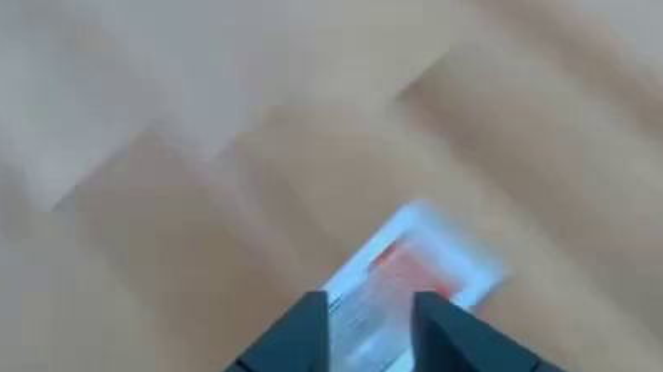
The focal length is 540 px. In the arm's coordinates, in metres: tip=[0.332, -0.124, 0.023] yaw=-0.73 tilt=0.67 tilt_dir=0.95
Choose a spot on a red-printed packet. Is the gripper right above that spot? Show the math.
Red-printed packet: at (391, 301)
Where the gripper would land: (374, 332)
Gap right in the image: about 0.005 m
Gap up in the image: about 0.008 m
Image right, in the arm's axes = (cos(yaw), sin(yaw)) = (cos(-0.73), sin(-0.73)) = (0.745, -0.667)
Image up, in the arm's axes = (-sin(yaw), cos(yaw)) = (0.667, 0.745)
Move = gap right * image right + gap up * image up = 0.005 * (0.745, -0.667) + 0.008 * (0.667, 0.745) = (0.009, 0.003) m
Goal = tip + move = (0.332, -0.124) + (0.009, 0.003) = (0.341, -0.121) m
Length of the move = sqrt(0.009^2 + 0.003^2) = 0.009 m
Lined up (within 0.02 m)? 0.009 < 0.02, so yes
